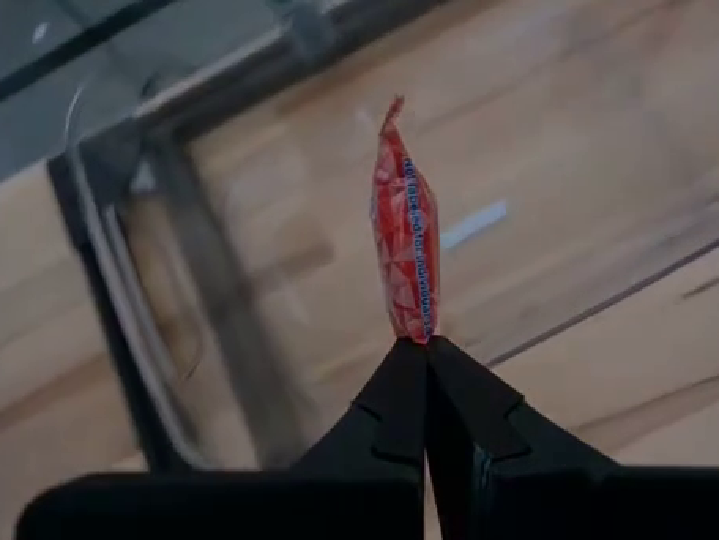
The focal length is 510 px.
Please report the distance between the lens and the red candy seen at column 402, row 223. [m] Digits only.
0.103

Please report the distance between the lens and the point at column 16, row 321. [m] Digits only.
0.310

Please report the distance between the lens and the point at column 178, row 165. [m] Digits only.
0.286

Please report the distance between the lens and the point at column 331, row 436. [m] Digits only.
0.065

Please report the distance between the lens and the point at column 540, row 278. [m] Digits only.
0.252

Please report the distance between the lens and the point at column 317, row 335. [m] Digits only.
0.269

